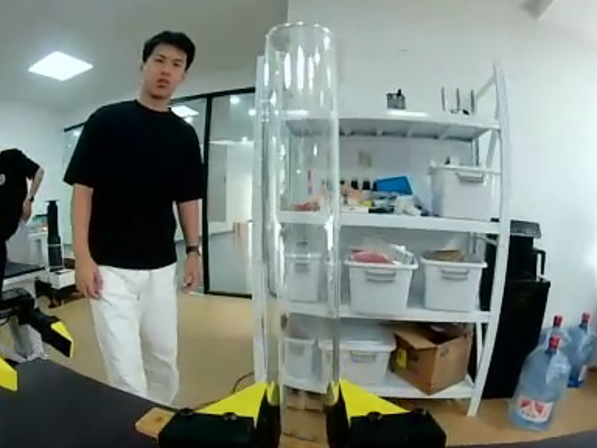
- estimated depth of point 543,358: 1.13 m
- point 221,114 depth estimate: 3.48 m
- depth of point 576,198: 1.53 m
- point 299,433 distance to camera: 0.09 m
